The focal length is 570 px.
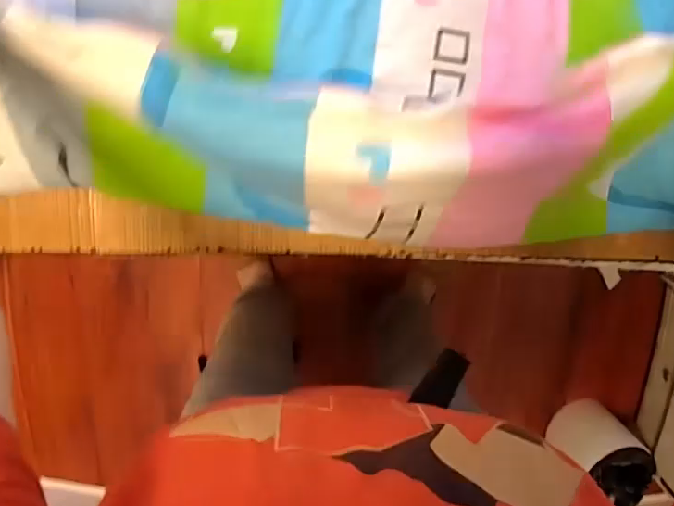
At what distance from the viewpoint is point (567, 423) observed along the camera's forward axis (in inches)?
50.41

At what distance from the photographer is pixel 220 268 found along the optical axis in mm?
1205

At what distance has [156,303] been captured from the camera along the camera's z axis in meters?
1.232

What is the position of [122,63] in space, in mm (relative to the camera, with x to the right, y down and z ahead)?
(-178, -165, 445)

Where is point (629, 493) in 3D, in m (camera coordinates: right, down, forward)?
(0.713, 0.542, 1.135)

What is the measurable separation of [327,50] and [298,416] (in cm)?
55.9

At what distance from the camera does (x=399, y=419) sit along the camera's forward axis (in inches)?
13.07

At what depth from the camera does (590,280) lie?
126.8cm

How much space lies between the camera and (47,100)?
649 millimetres

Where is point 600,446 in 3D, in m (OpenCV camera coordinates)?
(0.651, 0.445, 1.216)

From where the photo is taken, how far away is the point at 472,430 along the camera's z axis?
0.321m

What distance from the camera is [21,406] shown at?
128.6cm

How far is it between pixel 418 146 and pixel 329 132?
9.1 centimetres

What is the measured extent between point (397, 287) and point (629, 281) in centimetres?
60.6

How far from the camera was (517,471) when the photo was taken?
0.290m
